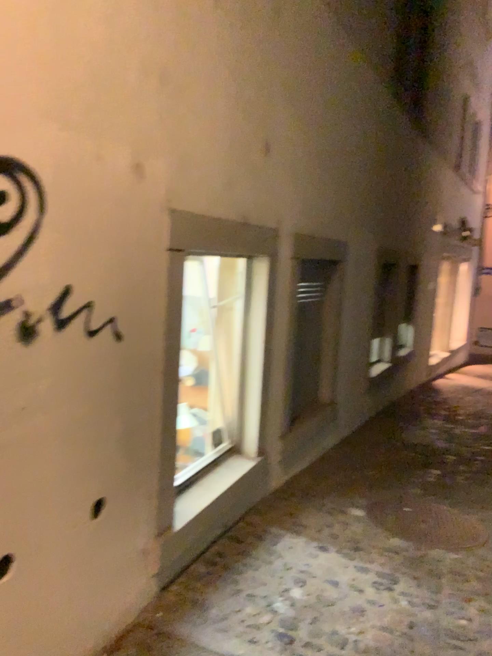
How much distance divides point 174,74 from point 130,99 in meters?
0.29

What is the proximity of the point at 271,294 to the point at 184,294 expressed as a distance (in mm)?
989

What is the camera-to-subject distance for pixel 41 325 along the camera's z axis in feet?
4.74

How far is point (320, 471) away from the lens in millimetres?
3865

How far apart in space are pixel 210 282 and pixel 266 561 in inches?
60.7

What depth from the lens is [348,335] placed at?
4438 millimetres

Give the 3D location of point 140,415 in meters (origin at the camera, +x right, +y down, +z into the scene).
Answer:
(-0.37, 0.34, 1.95)

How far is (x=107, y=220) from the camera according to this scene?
1.66 meters

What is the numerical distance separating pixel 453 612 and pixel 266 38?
2.70 m

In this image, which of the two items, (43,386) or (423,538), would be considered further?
(423,538)

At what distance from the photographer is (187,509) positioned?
2.35 meters

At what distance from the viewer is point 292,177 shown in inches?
120

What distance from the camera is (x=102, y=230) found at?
1.65 metres

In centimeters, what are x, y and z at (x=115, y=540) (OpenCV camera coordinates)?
(-44, 75, 188)

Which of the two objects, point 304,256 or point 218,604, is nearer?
point 218,604

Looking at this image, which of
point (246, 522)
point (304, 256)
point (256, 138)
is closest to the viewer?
point (256, 138)

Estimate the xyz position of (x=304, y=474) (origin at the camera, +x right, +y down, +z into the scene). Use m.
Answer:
(0.41, 1.06, 3.77)

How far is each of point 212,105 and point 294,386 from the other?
197cm

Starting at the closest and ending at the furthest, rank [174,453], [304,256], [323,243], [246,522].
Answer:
[174,453]
[246,522]
[304,256]
[323,243]

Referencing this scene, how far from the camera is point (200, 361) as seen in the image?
8.18 ft

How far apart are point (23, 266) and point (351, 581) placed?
6.55ft

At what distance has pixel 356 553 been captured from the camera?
2729 mm

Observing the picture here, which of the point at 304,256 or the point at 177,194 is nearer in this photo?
the point at 177,194
